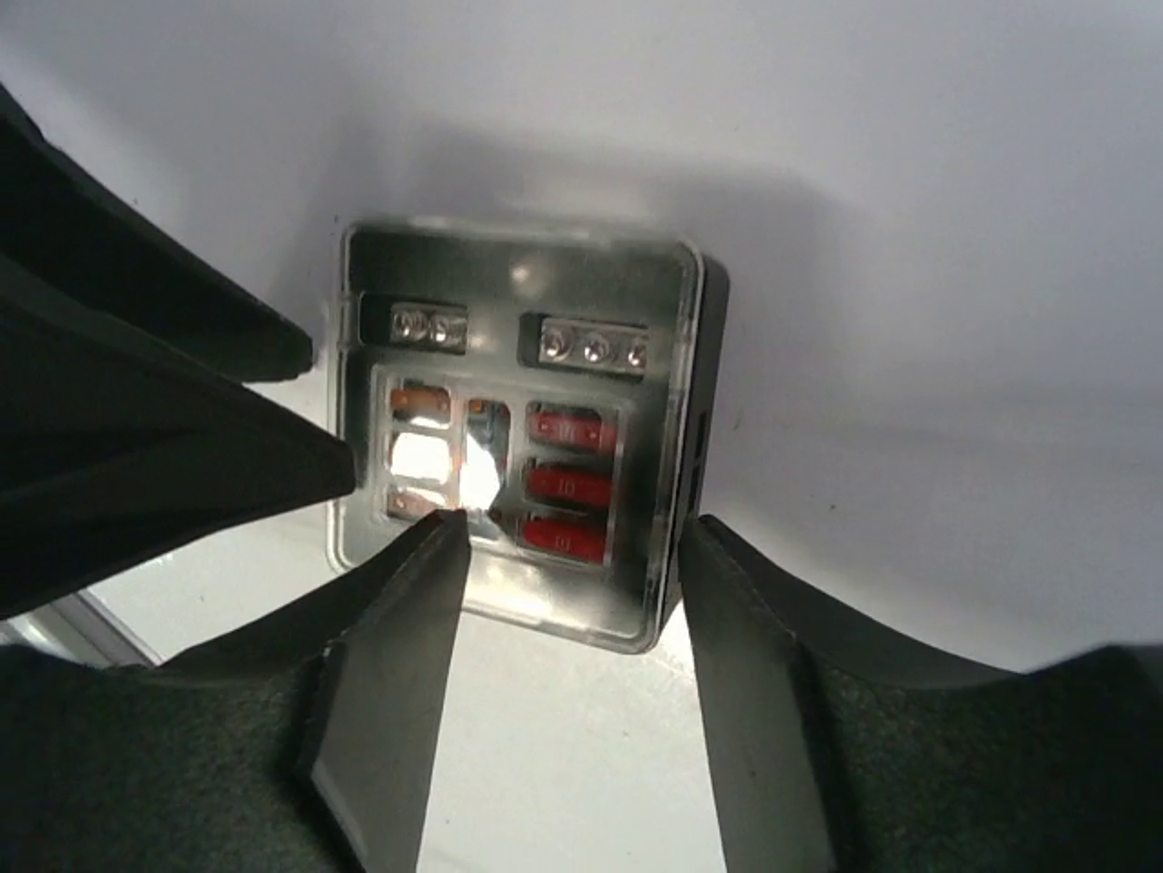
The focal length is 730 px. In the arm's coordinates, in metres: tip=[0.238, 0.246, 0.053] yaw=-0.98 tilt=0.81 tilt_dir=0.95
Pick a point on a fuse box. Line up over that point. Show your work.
Fuse box: at (522, 382)
Spot straight below the gripper: (576, 520)
Error right in the picture ~ -0.012 m
Error up in the picture ~ 0.030 m
Picture right, in the arm's axes = (cos(yaw), sin(yaw)) = (cos(-0.98), sin(-0.98)) = (0.557, -0.830)
Picture up, in the arm's axes = (-sin(yaw), cos(yaw)) = (0.830, 0.557)
Move = error right * picture right + error up * picture up = -0.012 * (0.557, -0.830) + 0.030 * (0.830, 0.557) = (0.018, 0.027) m
Goal = tip + move = (0.238, 0.246) + (0.018, 0.027) = (0.256, 0.273) m
Distance to move = sqrt(0.018**2 + 0.027**2) = 0.032 m
Already lined up (within 0.02 m)? 0.032 >= 0.02, so no
